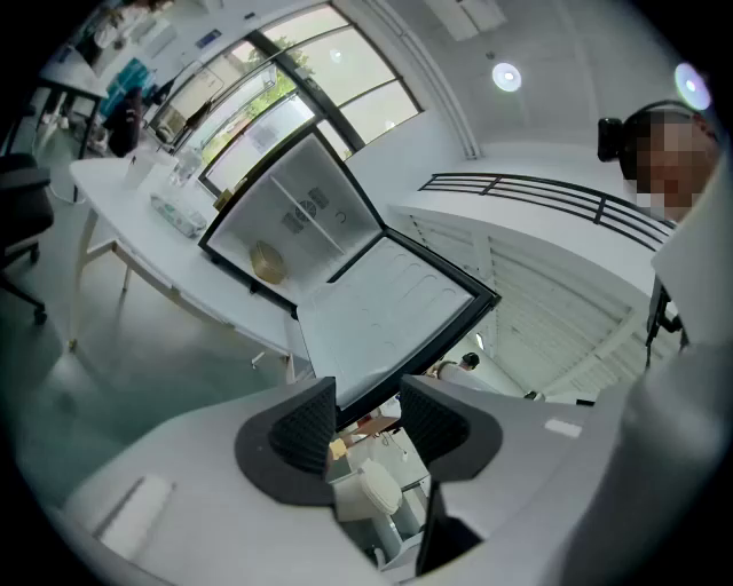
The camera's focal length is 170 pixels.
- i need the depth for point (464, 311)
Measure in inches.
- about 12.3 inches
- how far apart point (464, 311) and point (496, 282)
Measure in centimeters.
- about 291.3 centimeters
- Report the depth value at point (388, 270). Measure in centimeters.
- about 47.9 centimeters
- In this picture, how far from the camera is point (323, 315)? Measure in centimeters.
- about 50.5 centimeters
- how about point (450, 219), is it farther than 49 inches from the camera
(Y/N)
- Y
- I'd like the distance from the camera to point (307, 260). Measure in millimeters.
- about 736 millimeters
